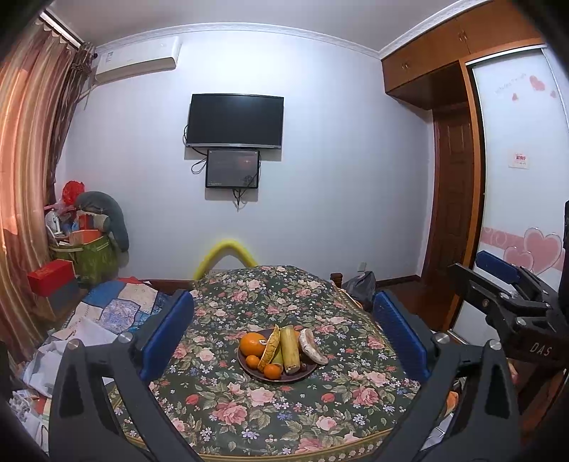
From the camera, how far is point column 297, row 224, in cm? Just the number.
181
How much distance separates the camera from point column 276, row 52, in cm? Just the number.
145
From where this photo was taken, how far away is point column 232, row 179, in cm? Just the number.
154
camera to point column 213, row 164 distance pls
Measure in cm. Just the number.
149
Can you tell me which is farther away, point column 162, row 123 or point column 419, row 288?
point column 419, row 288
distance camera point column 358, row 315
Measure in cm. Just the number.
70
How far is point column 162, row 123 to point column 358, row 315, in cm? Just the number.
182
